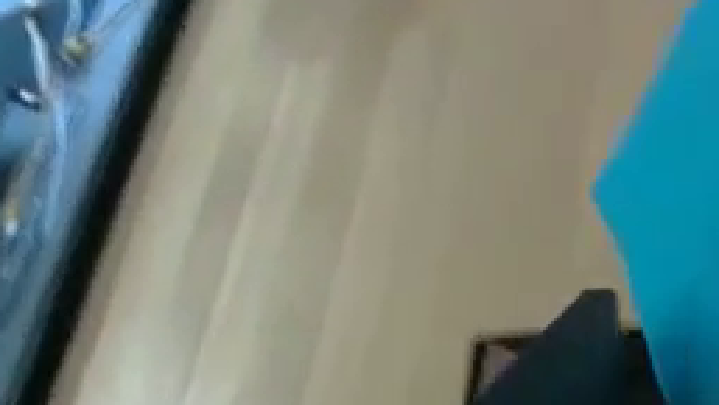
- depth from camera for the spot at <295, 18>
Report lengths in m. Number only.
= 0.594
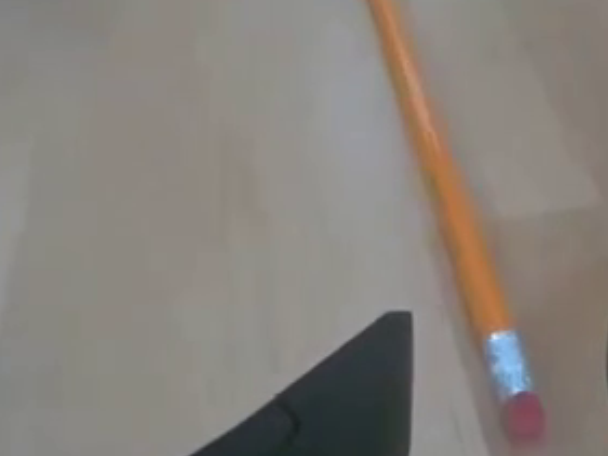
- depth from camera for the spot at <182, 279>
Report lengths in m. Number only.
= 0.165
